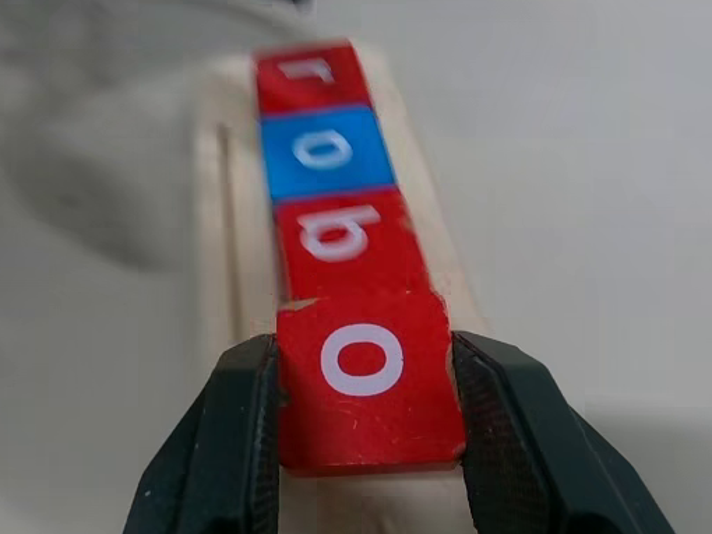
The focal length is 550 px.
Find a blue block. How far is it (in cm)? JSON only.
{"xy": [339, 141], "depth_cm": 13.7}
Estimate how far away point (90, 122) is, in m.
0.164
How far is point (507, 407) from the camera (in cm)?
7.1
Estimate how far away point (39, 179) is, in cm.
15.2
